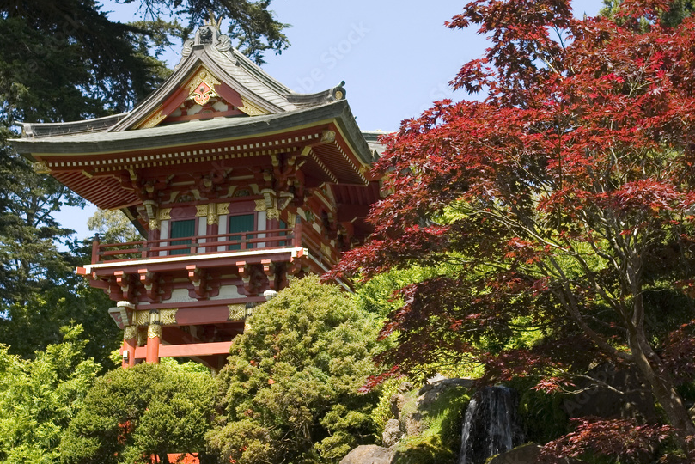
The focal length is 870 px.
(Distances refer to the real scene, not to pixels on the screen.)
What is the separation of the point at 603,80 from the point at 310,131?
9.09 meters

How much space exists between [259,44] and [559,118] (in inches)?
880

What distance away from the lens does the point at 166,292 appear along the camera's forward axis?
2050 centimetres

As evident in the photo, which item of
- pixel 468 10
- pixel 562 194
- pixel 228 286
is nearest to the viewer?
pixel 562 194

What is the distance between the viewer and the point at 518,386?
46.3 ft

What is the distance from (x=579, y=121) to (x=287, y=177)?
34.2 feet

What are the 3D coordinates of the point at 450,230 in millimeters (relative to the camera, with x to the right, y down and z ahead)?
(1337, -17, 11260)

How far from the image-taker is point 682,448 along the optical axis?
32.3 ft

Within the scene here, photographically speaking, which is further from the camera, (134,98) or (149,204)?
(134,98)

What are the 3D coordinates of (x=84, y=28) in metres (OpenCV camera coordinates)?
(-8.25, -6.38, 27.67)

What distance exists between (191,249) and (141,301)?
1666 millimetres

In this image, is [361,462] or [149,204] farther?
[149,204]

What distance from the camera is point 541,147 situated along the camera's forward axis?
10.6m

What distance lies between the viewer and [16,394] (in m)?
16.2

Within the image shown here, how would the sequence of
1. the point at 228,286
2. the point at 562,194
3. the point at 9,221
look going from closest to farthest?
the point at 562,194
the point at 228,286
the point at 9,221

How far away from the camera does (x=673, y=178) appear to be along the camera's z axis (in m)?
11.3

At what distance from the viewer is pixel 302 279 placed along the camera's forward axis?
1675 cm

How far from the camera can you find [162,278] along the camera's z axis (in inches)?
806

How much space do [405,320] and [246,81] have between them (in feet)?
41.1

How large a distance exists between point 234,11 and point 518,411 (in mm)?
19649

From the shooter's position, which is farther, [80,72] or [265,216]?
[80,72]

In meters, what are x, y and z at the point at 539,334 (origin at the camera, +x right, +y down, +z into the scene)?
(3.48, 1.86, 15.64)

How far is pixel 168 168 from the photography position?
21186 mm
